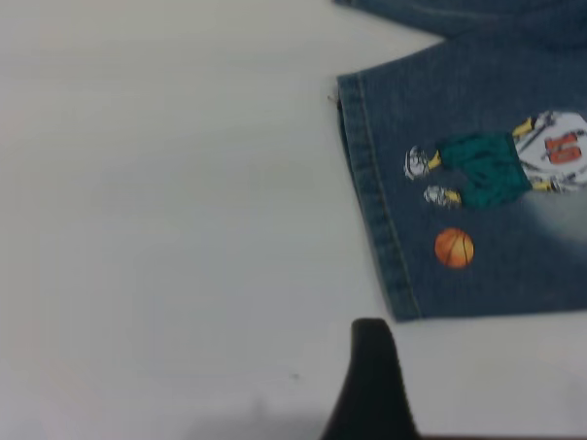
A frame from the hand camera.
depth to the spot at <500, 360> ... 14.9 inches.
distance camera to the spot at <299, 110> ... 17.7 inches.
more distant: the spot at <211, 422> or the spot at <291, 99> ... The spot at <291, 99>.
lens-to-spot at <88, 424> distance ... 14.2 inches.
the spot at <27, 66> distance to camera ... 18.2 inches.
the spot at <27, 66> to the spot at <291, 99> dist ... 8.0 inches.
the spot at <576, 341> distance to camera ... 15.1 inches.
